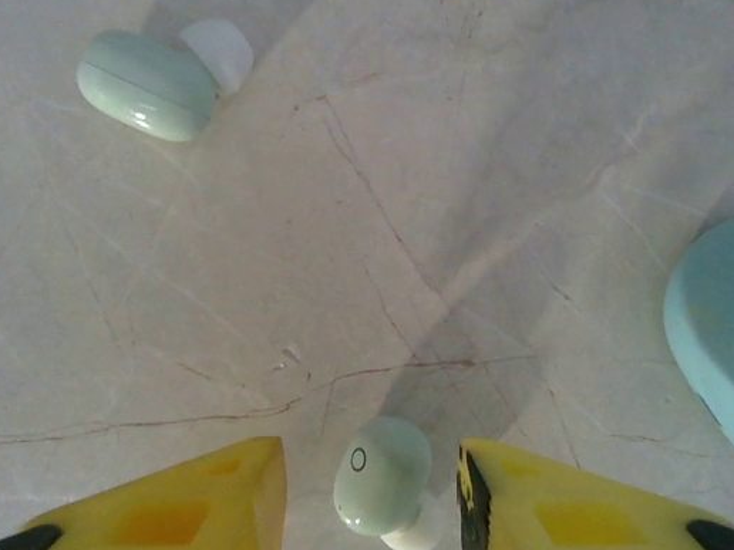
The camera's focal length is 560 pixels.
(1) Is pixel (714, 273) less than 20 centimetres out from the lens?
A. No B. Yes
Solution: B.
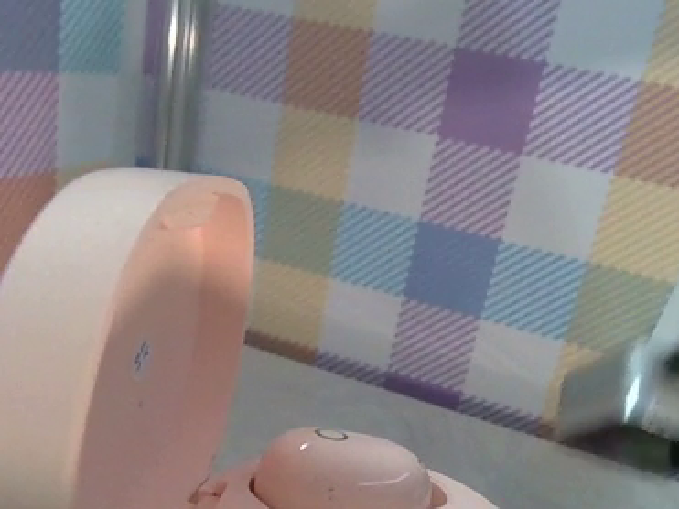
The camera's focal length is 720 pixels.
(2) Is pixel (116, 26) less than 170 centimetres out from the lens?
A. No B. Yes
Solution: B.
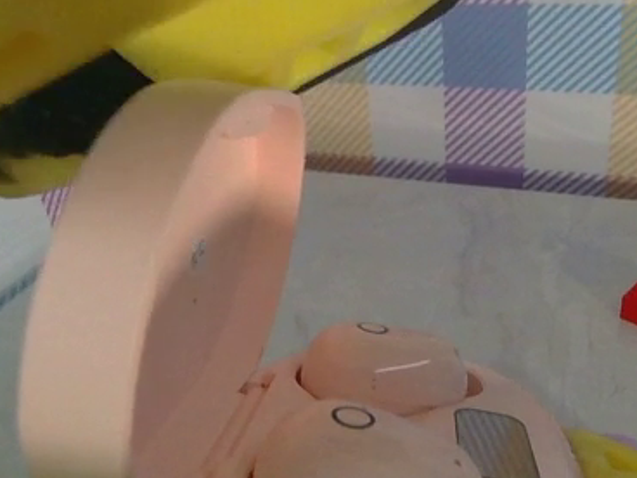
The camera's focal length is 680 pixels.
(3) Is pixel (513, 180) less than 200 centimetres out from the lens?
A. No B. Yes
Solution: B.
